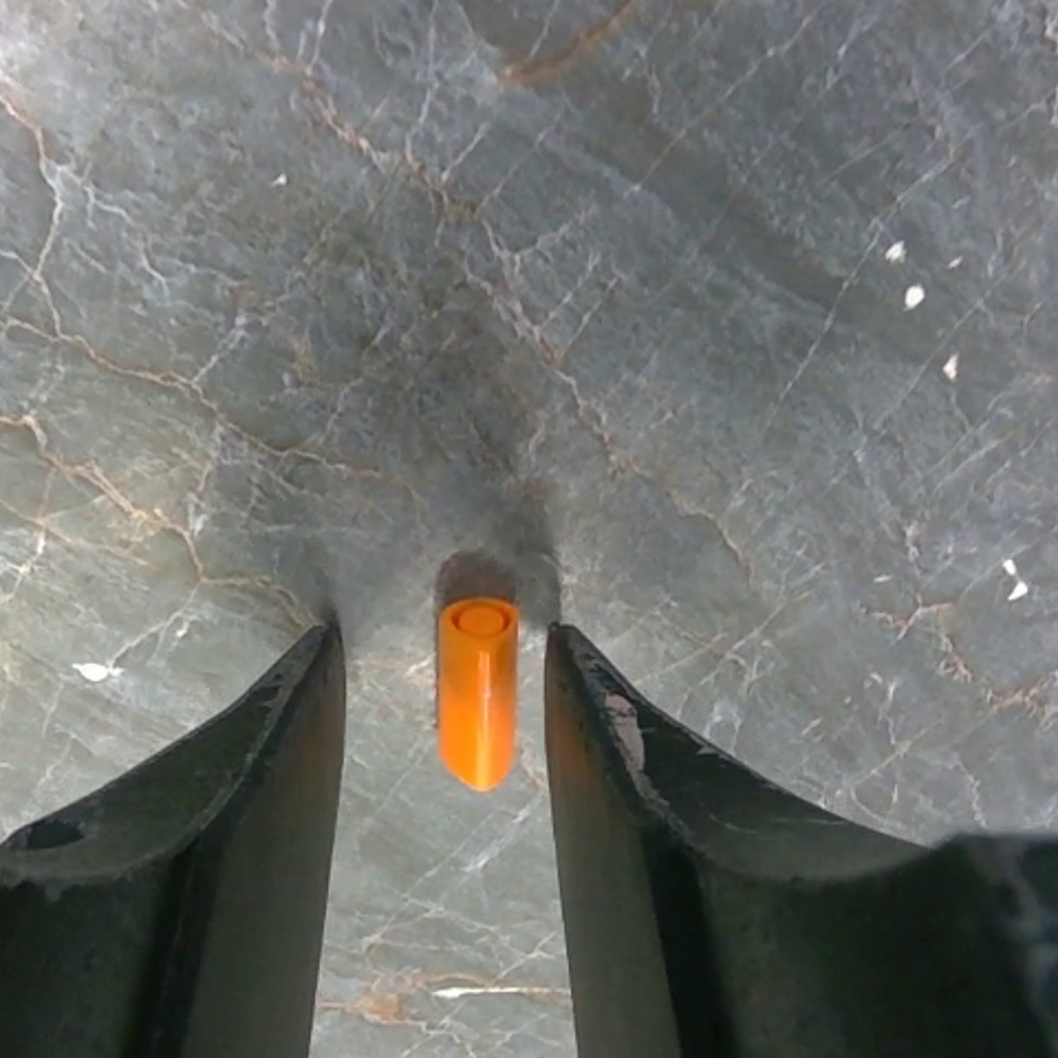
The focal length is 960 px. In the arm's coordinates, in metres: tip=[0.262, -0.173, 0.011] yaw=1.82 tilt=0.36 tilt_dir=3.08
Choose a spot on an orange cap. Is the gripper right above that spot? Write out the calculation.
Orange cap: pixel (477, 691)
Going straight down, the gripper lands at: (441, 650)
Error right in the image ≈ 0.005 m
Error up in the image ≈ -0.003 m
Image right, in the arm's axes = (cos(yaw), sin(yaw)) = (cos(1.82), sin(1.82)) = (-0.247, 0.969)
Image up, in the arm's axes = (-sin(yaw), cos(yaw)) = (-0.969, -0.247)
Move = error right * image right + error up * image up = 0.005 * (-0.247, 0.969) + (-0.003) * (-0.969, -0.247) = (0.002, 0.006) m
Goal = tip + move = (0.262, -0.173) + (0.002, 0.006) = (0.264, -0.167) m
Distance to move = sqrt(0.002^2 + 0.006^2) = 0.006 m
Lined up (within 0.02 m)? 0.006 < 0.02, so yes
